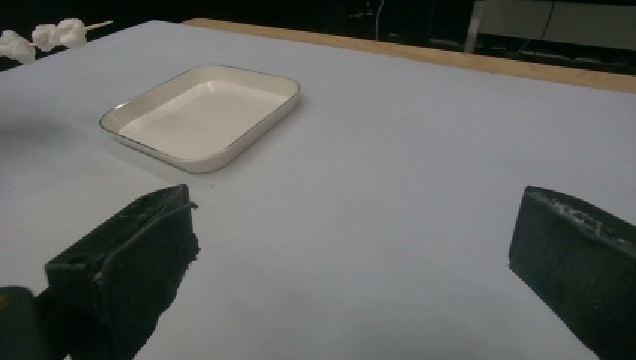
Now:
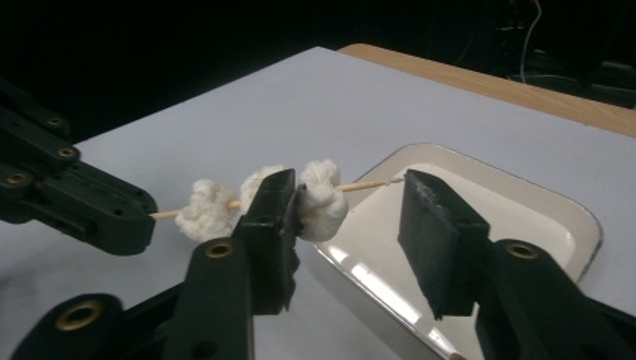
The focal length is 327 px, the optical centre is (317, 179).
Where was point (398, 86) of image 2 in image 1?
[214, 40]
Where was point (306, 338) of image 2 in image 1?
[94, 182]
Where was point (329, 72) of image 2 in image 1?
[158, 36]
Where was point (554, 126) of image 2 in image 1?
[315, 51]
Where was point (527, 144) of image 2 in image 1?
[292, 63]
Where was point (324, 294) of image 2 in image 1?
[114, 160]
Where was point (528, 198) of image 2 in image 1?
[272, 86]
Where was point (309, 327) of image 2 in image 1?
[98, 177]
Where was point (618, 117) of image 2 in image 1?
[367, 47]
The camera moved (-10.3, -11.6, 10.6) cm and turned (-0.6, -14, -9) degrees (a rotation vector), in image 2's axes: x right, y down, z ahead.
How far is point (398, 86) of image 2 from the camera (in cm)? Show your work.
In image 1: (214, 40)
Lens distortion: small
Corrected for the turn = (214, 40) rotated by (0.6, 14, 9) degrees = (319, 33)
Parallax in x = 319 - 398 = -79 px
Pixels from centre = 319 - 317 = 2 px
Depth = (focal length * move right - pixels from centre * move ahead) / parallax = (327 * (-10.3) - 2 * 10.6) / (-79) = (-3368.1 - 21.2) / (-79) = -3389.3 / (-79) = 42.9 cm
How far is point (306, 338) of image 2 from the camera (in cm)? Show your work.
In image 1: (94, 182)
Lens distortion: small
Corrected for the turn = (94, 182) rotated by (0.6, 14, 9) degrees = (198, 153)
Parallax in y = 153 - 338 = -185 px
Pixels from centre = 153 - 179 = -26 px
Depth = (focal length * move down - pixels from centre * move ahead) / parallax = (327 * (-11.6) - (-26) * 10.6) / (-185) = (-3793.2 - (-275.6)) / (-185) = -3517.6 / (-185) = 19.0 cm
